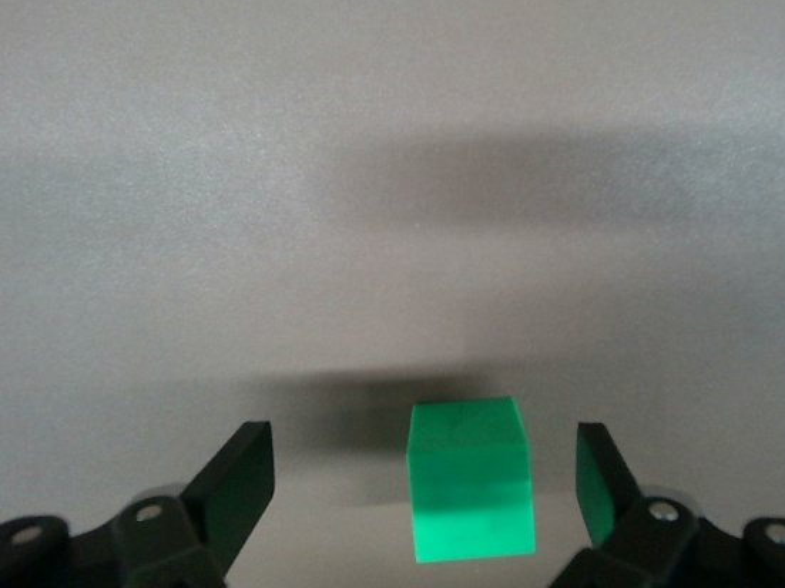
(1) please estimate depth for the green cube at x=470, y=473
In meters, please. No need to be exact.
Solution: 0.16 m.
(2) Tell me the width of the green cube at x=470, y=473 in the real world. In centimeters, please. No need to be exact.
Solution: 3 cm.
